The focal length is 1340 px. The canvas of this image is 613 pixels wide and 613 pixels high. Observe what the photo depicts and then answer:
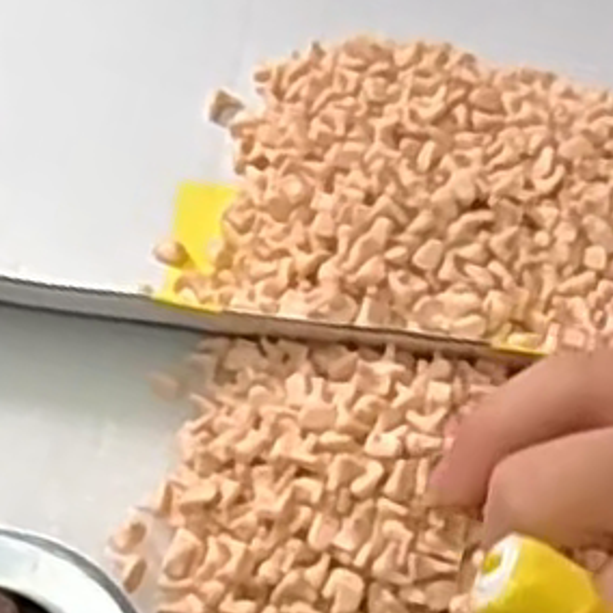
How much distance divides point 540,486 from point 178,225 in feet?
0.40

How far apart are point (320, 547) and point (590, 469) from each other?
0.192 ft

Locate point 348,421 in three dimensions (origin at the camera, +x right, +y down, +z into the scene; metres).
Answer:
(0.008, 0.023, 0.266)

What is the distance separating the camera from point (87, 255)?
311mm

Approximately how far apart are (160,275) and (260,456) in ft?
0.19

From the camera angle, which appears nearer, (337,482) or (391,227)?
(337,482)

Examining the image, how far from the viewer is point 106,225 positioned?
0.32 m

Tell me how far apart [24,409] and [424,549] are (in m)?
0.09

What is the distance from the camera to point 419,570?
257mm

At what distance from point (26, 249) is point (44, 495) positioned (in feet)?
0.20

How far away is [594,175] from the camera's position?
1.011 feet

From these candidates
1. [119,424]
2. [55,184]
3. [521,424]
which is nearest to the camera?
[521,424]

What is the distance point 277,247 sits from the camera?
29.8 centimetres

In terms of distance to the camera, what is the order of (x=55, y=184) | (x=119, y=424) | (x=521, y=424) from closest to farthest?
1. (x=521, y=424)
2. (x=119, y=424)
3. (x=55, y=184)

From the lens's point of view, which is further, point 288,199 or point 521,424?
point 288,199

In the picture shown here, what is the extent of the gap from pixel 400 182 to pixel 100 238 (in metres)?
0.07

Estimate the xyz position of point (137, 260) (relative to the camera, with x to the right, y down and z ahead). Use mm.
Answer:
(-39, -11, 309)

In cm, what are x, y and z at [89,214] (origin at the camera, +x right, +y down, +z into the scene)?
(-5.2, -2.2, 31.7)

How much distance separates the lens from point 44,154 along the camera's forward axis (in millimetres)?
329

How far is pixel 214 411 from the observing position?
0.28 m

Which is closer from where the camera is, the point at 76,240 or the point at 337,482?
the point at 337,482

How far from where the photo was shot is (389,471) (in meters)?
0.26

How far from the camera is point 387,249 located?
29.1 centimetres
